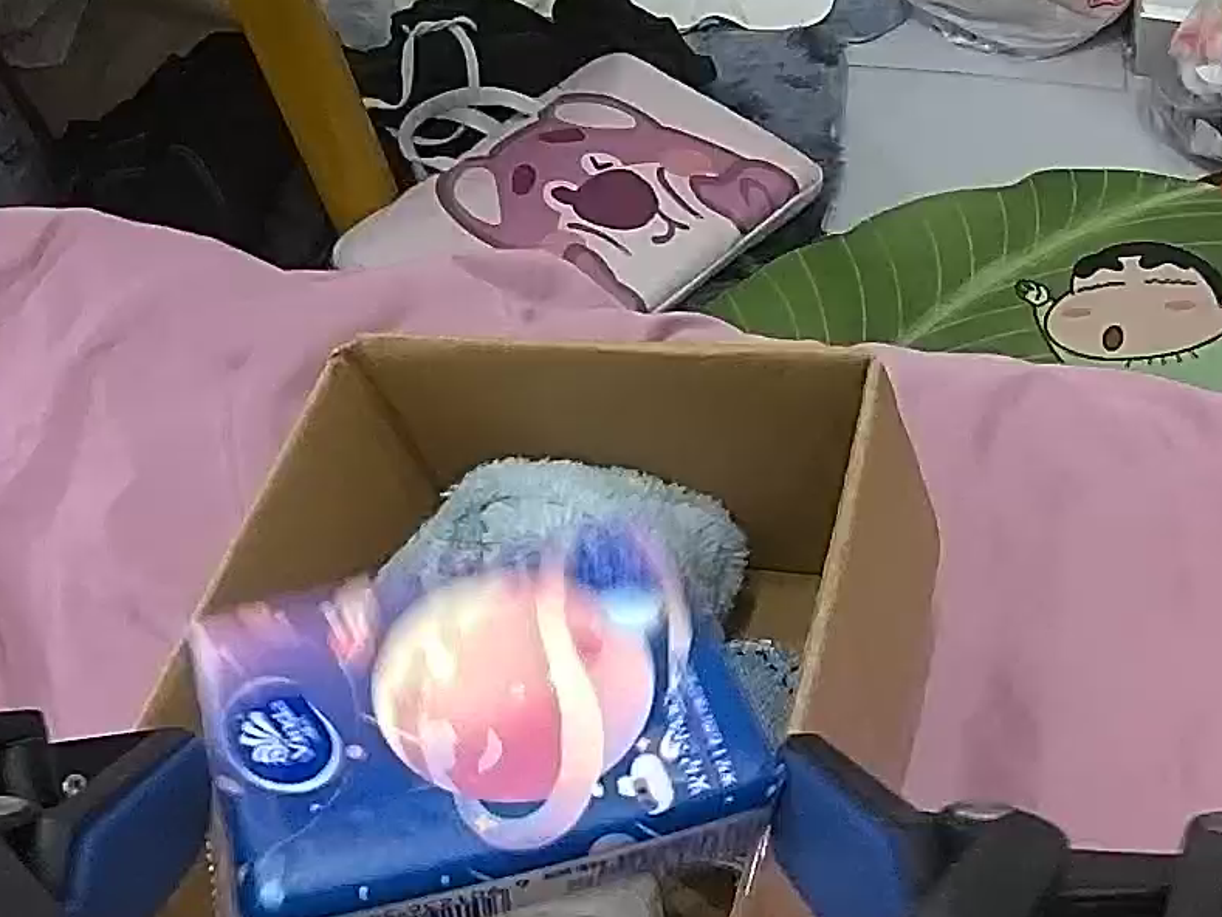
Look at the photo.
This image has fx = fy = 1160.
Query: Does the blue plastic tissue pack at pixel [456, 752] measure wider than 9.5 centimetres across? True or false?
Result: False
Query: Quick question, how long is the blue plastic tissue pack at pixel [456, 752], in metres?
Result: 0.06 metres
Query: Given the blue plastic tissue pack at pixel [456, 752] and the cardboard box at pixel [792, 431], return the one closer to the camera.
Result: The blue plastic tissue pack
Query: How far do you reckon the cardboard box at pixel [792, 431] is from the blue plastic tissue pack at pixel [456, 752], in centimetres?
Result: 17 centimetres
